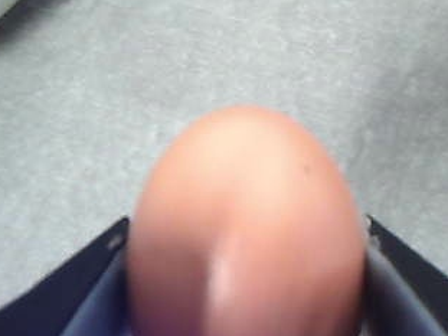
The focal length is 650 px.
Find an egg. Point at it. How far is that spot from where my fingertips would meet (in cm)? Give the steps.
Where the fingertips would meet: at (245, 234), depth ≈ 13.4 cm
Egg: at (245, 247), depth ≈ 10.7 cm
Forward = object depth - fingertip depth = 10.7 - 13.4 = -2.7 cm
Right of the fingertips ≈ 0.0 cm
Down from the fingertips ≈ -0.3 cm
Total distance = √(forward² + right² + down²) = √((-2.7)² + 0.0² + (-0.3)²) = 2.7 cm
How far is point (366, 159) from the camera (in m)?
0.265
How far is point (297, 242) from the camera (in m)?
0.110
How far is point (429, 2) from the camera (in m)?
0.275
